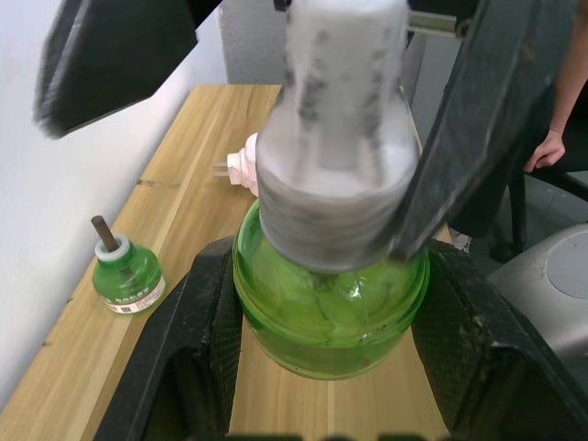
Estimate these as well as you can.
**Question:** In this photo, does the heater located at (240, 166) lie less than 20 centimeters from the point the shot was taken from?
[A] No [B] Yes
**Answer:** A

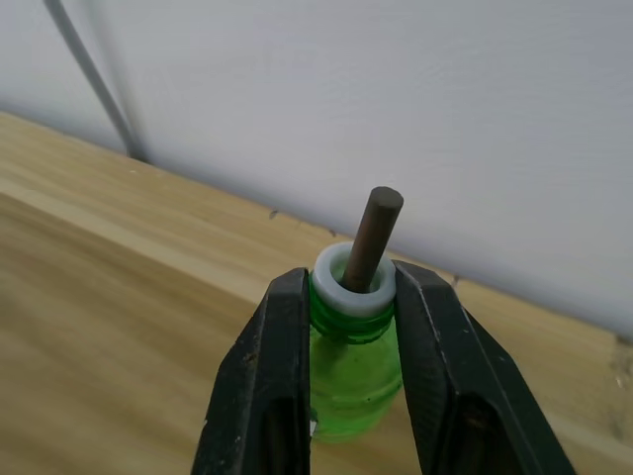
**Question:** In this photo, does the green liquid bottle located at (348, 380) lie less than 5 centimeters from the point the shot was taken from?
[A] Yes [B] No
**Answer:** B

